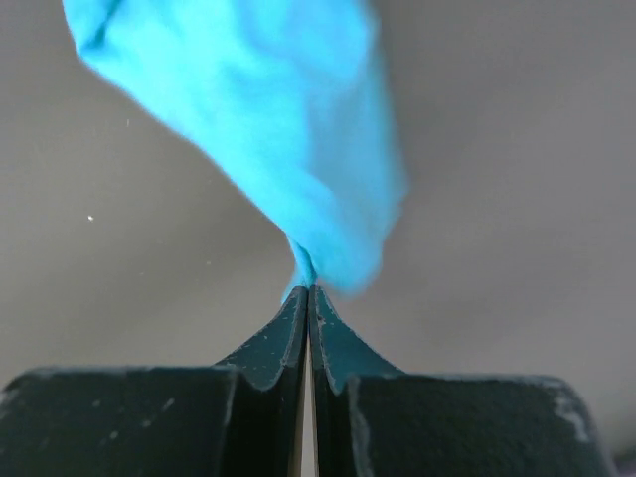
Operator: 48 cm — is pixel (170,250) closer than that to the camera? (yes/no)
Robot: Yes
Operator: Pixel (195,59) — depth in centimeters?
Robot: 21.4
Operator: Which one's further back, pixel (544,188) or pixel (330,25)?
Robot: pixel (544,188)
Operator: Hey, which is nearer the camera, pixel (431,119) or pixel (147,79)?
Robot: pixel (147,79)
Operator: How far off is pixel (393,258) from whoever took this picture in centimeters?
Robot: 27.4
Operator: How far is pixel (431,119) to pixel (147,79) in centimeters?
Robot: 17.3
